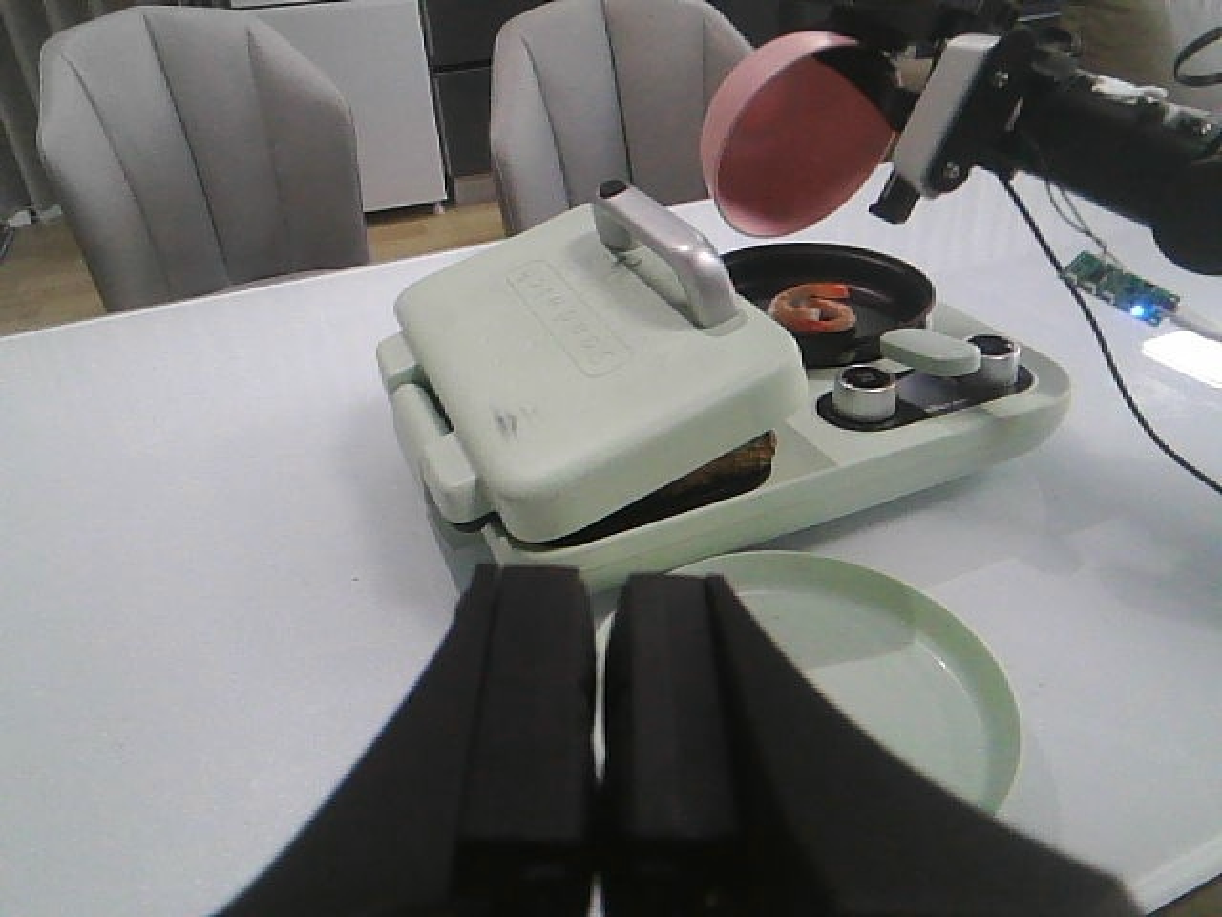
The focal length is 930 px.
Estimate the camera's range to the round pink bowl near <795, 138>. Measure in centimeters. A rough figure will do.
58 cm
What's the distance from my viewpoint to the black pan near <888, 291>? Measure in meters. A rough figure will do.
0.65 m
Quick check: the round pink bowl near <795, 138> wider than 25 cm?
no
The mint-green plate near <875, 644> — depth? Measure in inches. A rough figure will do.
18 in
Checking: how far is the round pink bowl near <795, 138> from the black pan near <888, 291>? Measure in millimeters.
134 mm
